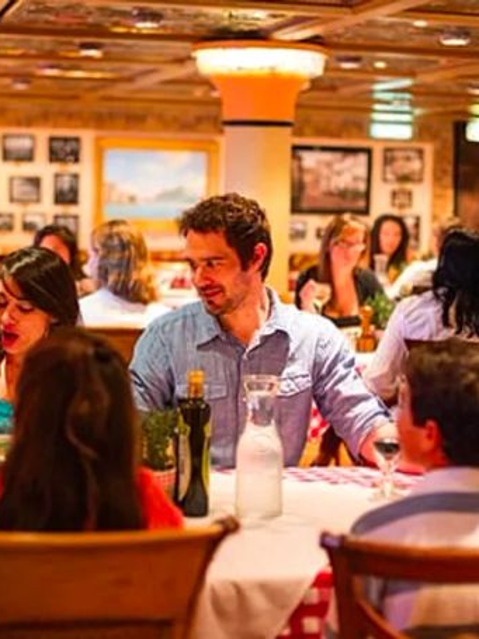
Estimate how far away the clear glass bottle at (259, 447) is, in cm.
307.4
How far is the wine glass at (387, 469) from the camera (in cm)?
329.1
